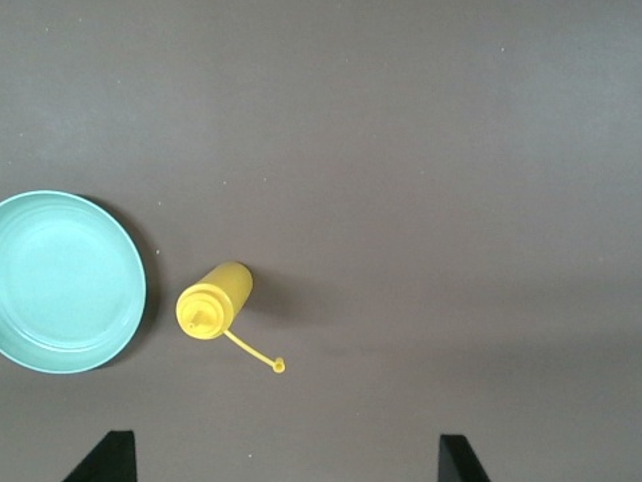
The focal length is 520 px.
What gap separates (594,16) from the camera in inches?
20.46

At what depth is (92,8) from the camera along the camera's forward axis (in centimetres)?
53.7

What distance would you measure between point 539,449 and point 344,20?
51.4 cm

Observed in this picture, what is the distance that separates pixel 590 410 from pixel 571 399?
0.083 ft

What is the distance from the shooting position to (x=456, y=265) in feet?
1.82

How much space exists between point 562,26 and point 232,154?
361mm

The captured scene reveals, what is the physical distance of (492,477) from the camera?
22.93 inches

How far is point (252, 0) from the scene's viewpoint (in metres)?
0.53

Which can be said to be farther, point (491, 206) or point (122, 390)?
point (122, 390)

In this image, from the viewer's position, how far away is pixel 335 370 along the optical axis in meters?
0.57

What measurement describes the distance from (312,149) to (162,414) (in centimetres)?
34.4

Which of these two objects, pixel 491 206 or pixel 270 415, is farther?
pixel 270 415

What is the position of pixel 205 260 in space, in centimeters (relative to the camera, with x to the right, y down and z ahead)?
(-12.6, 2.1, 56.4)

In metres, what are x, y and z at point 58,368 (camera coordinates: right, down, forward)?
(-0.288, 0.140, 0.561)

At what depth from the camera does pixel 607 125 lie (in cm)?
53.2

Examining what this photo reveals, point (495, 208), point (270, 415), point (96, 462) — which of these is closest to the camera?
point (96, 462)

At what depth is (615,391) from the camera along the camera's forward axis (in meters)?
0.56

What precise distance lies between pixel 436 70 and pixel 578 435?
43.3 cm

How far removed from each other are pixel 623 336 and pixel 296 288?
363 millimetres

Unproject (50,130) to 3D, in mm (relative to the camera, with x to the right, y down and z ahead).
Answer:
(-288, -117, 554)

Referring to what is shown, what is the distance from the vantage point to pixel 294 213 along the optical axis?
55.4 centimetres

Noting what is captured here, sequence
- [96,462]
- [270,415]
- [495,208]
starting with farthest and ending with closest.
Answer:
[270,415]
[495,208]
[96,462]

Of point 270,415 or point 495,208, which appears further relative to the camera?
point 270,415
